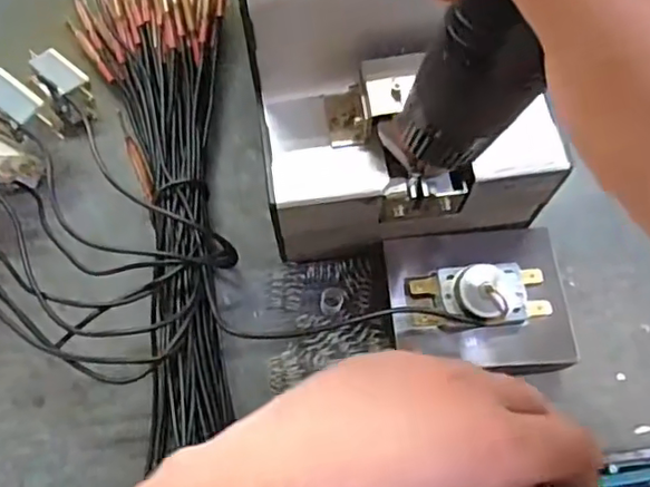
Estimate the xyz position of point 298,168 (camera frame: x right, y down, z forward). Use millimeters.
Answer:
(-12, -33, 276)

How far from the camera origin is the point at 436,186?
0.926ft

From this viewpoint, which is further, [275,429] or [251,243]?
[251,243]

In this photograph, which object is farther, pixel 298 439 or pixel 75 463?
pixel 75 463

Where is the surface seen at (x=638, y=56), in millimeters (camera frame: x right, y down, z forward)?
(53, -32, 114)

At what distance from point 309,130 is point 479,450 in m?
0.145

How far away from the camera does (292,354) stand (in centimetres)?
31.6

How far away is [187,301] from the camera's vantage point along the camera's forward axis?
0.305 metres

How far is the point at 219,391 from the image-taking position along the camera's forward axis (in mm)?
305

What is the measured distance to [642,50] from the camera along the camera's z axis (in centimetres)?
11.3

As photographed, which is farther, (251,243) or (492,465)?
(251,243)

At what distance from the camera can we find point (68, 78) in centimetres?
35.2

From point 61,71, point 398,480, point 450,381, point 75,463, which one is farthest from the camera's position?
point 61,71

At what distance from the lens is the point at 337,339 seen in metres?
0.322

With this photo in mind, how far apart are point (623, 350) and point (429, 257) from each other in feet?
0.329

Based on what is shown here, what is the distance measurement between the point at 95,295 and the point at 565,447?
0.809 ft

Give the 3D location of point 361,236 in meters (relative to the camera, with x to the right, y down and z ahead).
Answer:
(0.016, -0.003, 0.306)

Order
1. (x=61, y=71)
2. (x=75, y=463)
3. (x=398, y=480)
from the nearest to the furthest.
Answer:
(x=398, y=480) → (x=75, y=463) → (x=61, y=71)

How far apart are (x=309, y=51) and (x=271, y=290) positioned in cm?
12.3

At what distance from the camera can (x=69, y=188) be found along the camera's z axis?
0.358 m

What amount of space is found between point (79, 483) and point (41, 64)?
23.1cm

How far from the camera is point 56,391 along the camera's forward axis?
32.0cm

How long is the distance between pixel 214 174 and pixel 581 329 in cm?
20.8
